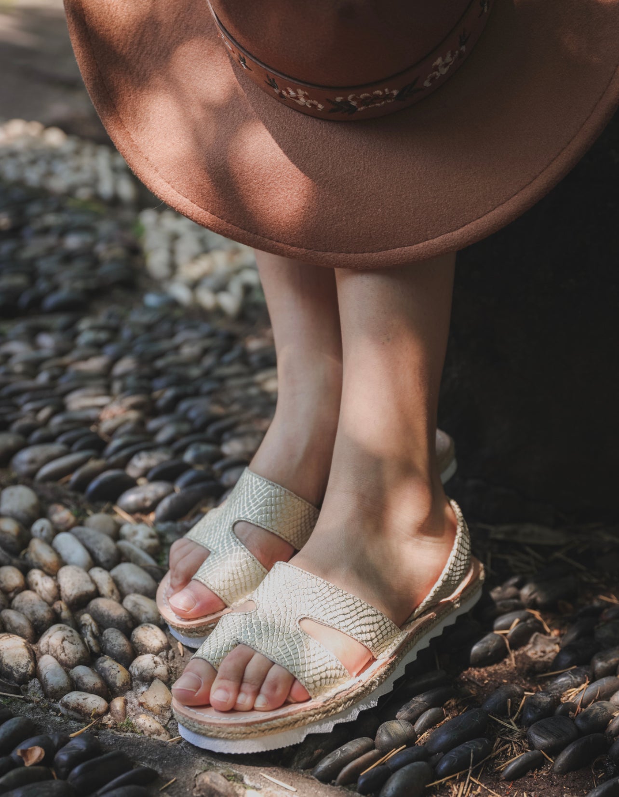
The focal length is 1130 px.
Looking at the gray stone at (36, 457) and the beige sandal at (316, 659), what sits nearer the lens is the beige sandal.
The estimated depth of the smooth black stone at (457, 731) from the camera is 68.7 centimetres.
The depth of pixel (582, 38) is 65.4 centimetres.
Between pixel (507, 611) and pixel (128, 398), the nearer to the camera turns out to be pixel (507, 611).
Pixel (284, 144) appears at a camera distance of 68.7 centimetres.
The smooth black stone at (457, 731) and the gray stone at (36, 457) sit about 45.9 centimetres from each other.
